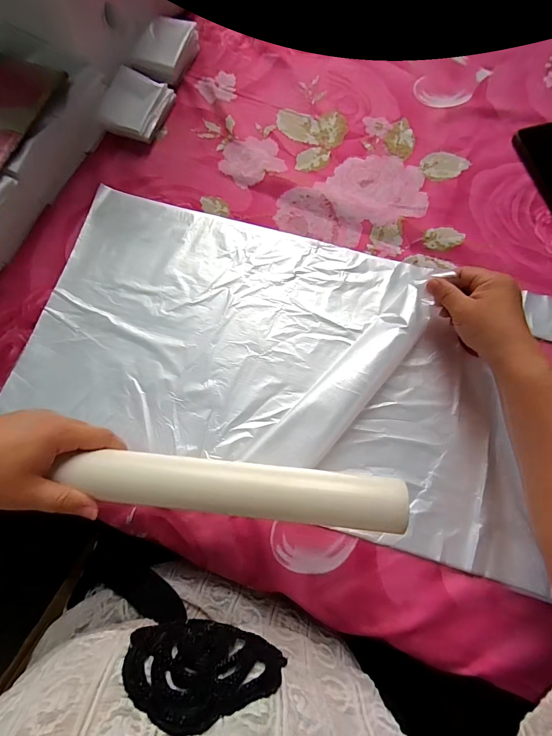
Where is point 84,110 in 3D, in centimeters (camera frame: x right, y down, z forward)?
(-23.4, -31.5, 41.8)

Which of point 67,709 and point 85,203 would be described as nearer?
point 67,709

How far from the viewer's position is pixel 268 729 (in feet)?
0.607

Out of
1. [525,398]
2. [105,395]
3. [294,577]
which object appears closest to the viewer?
[525,398]

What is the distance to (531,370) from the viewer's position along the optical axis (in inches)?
11.13

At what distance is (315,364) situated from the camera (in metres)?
0.372

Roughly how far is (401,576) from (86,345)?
396 millimetres

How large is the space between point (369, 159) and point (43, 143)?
0.391 meters

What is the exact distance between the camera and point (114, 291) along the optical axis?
0.394m

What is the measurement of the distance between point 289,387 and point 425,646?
0.879 ft

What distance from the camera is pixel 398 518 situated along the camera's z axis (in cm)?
24.4

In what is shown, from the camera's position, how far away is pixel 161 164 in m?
0.448

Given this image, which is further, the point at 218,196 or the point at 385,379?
the point at 218,196

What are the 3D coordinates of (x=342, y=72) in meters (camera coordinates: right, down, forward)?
(0.095, -0.422, 0.487)

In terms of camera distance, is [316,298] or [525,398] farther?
[316,298]

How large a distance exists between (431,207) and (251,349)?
0.292m

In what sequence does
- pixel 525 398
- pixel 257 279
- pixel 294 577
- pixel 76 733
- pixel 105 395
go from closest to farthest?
pixel 76 733 → pixel 525 398 → pixel 294 577 → pixel 105 395 → pixel 257 279

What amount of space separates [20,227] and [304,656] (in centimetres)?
52.5

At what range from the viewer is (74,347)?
371 mm

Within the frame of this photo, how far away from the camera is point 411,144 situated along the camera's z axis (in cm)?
45.4

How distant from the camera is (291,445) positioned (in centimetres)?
34.1

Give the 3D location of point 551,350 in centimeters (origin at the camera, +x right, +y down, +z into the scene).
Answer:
(30.6, -1.9, 37.9)

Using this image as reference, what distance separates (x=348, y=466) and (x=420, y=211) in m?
0.325
